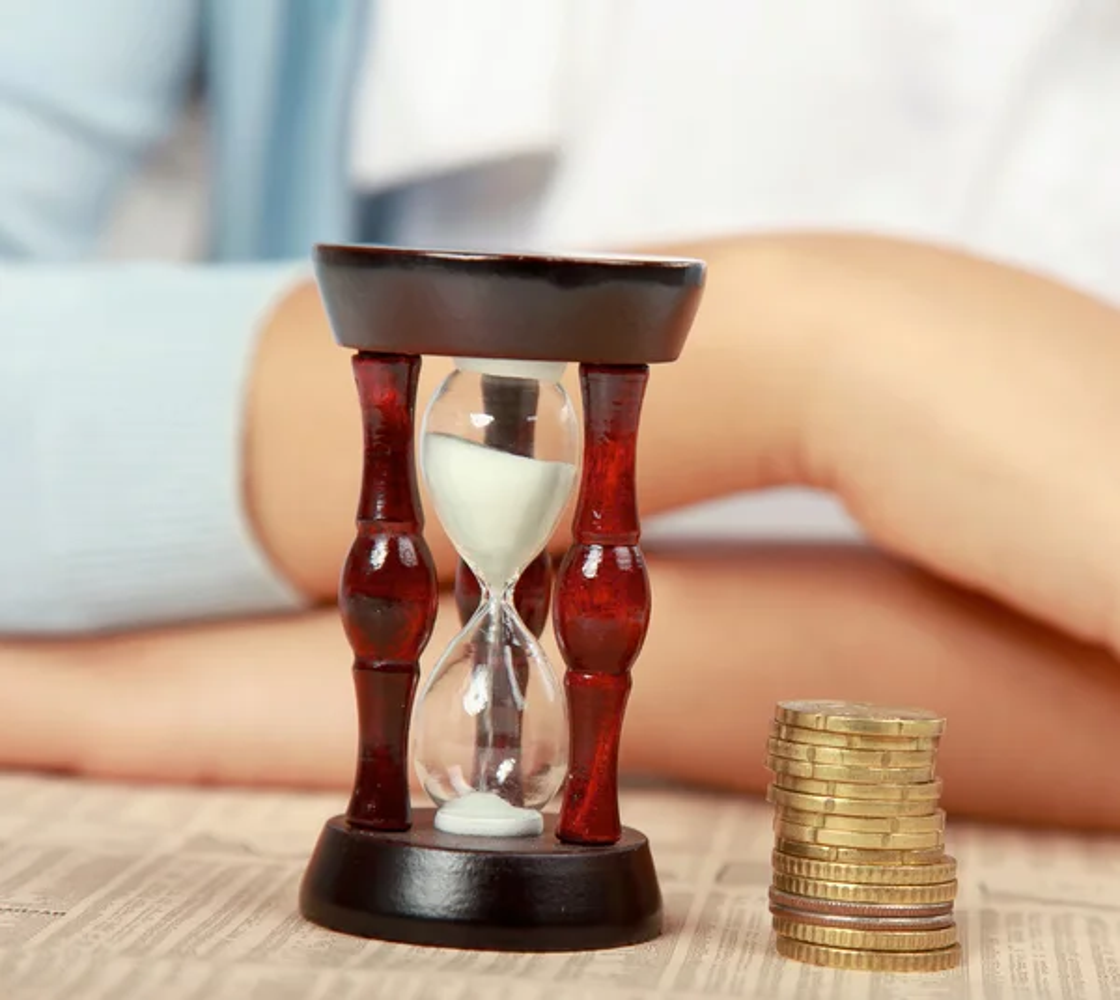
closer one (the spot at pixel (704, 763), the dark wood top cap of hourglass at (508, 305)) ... the dark wood top cap of hourglass at (508, 305)
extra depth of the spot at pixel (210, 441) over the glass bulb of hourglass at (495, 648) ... 13 centimeters
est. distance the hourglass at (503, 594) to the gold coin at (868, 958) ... 7 centimeters
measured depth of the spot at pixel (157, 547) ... 57 centimeters
